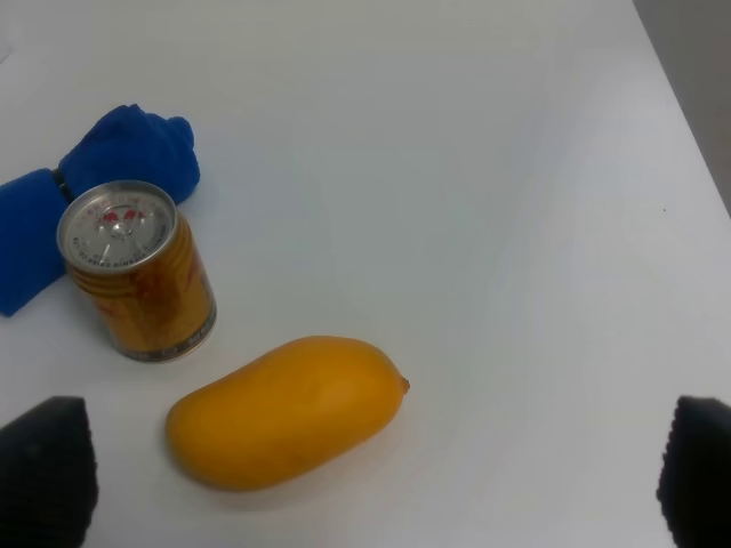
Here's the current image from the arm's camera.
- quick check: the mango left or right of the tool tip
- My answer: left.
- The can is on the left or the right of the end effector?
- Hmm, left.
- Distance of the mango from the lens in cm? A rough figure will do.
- It's roughly 35 centimeters from the lens.
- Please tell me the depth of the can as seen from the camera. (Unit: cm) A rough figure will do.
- 35 centimeters or so.
